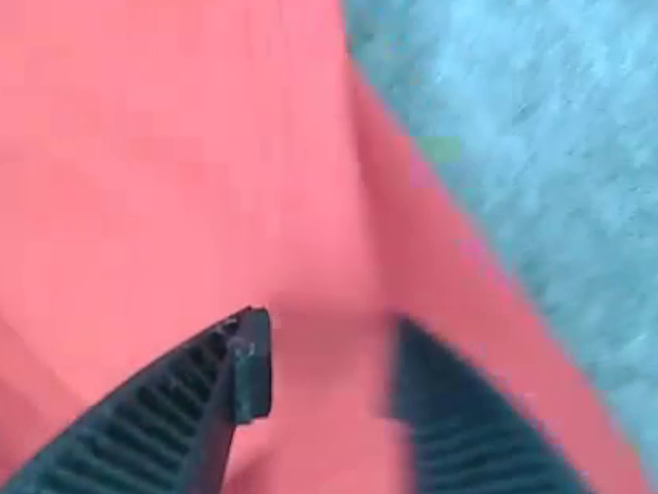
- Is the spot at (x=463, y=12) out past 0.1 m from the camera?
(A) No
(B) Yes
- (B) Yes
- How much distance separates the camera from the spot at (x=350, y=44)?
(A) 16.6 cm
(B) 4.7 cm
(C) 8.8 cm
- (A) 16.6 cm
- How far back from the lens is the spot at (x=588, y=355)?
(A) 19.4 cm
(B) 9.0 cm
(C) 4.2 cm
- (A) 19.4 cm
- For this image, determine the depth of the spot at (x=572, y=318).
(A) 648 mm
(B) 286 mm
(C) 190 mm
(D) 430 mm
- (C) 190 mm
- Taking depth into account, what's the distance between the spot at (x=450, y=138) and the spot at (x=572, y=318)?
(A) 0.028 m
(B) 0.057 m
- (B) 0.057 m
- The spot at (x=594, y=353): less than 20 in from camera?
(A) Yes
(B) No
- (A) Yes
